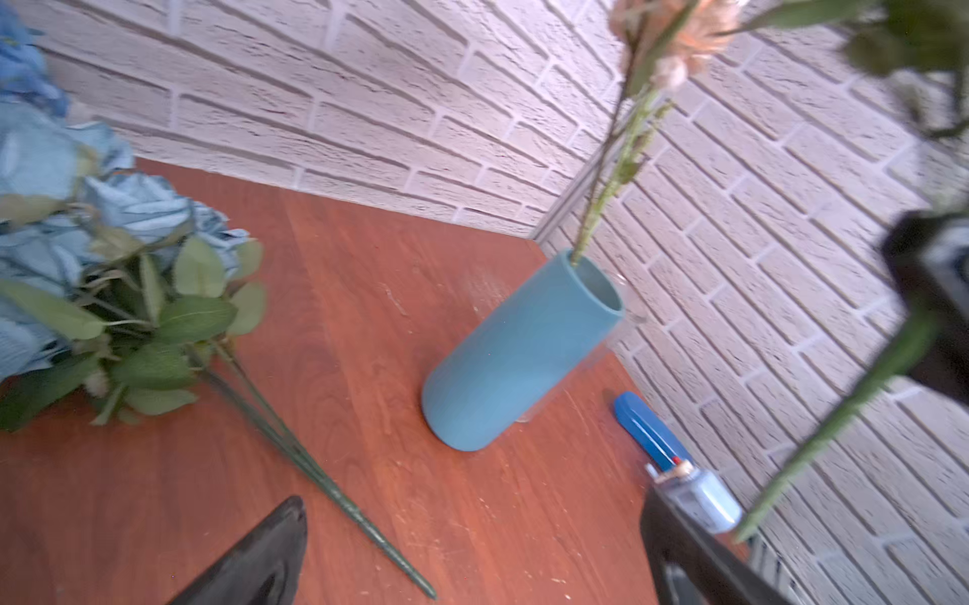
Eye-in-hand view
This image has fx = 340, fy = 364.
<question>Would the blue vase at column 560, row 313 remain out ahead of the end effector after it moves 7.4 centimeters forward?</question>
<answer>Yes</answer>
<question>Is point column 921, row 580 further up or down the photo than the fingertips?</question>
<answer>Down</answer>
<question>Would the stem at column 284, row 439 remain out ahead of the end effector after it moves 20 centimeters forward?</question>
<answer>No</answer>
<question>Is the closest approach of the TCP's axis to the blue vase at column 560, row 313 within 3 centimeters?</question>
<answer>No</answer>
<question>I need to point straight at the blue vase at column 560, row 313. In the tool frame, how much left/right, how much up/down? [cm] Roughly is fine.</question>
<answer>Right 7 centimeters; down 3 centimeters</answer>
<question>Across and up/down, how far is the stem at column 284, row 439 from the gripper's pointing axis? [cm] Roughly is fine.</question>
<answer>Left 15 centimeters; down 12 centimeters</answer>
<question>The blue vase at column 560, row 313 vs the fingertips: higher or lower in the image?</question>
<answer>Higher</answer>
